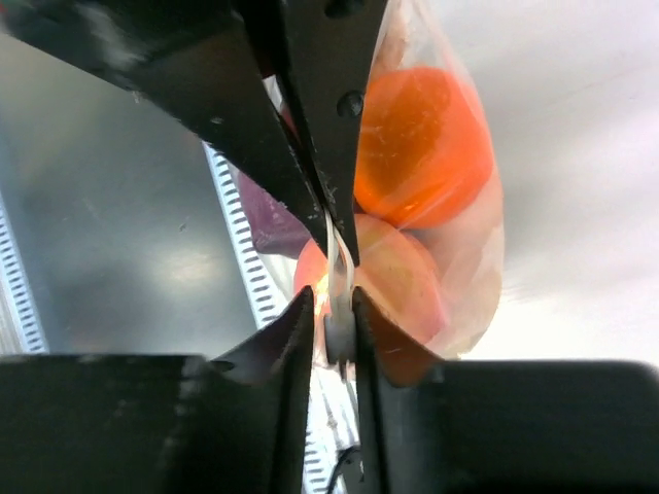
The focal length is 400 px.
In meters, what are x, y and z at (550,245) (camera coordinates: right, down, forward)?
(0.195, -0.004, 0.361)

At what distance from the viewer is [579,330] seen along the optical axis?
0.36m

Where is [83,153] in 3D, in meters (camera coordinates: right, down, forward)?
(-0.316, -0.121, 0.504)

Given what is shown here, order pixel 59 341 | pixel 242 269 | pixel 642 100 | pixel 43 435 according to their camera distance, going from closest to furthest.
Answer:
pixel 43 435 < pixel 642 100 < pixel 242 269 < pixel 59 341

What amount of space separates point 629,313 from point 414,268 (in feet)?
0.83

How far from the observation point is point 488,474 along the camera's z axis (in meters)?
0.03

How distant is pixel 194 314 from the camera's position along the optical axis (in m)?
0.49

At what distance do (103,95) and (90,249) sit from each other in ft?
0.64

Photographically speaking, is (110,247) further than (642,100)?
Yes

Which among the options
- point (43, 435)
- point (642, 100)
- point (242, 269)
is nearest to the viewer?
point (43, 435)

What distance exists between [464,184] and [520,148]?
0.17 m

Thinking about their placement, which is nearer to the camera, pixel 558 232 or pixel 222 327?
pixel 558 232

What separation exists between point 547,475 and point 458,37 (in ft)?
1.31

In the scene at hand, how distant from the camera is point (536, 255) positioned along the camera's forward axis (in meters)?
0.37

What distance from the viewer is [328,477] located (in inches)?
17.63

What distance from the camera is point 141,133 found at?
47.3 centimetres

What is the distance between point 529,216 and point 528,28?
0.16m

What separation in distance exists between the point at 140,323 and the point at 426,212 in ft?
1.43

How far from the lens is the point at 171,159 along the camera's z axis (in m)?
0.47

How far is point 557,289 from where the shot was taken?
36.5cm

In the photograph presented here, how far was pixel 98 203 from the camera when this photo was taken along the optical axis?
508 mm

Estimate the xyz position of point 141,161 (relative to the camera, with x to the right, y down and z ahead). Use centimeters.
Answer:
(-23.0, -10.6, 47.8)
